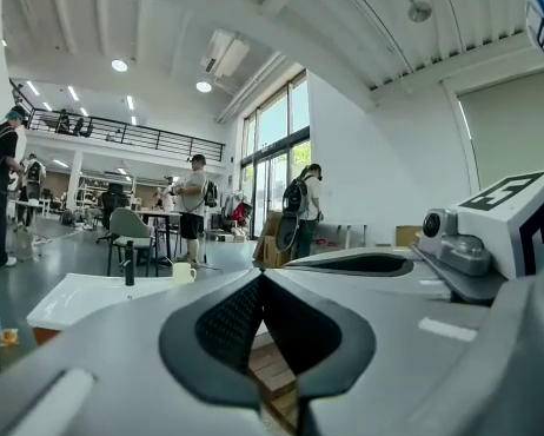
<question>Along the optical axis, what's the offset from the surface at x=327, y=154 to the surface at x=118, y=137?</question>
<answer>1.49 meters</answer>
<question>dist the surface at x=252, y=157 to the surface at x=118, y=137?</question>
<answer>4.76 meters</answer>
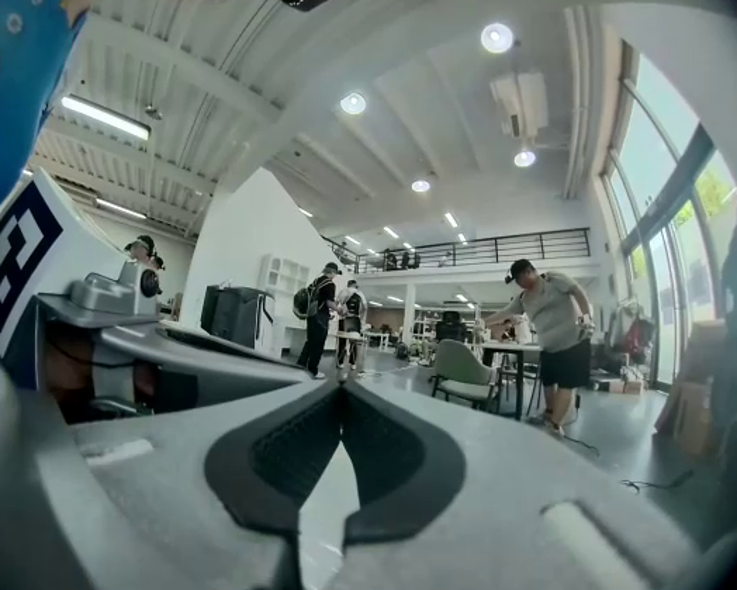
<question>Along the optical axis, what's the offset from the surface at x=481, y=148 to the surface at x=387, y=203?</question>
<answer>2.42 meters</answer>
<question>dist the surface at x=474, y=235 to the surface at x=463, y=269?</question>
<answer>1.25 meters</answer>
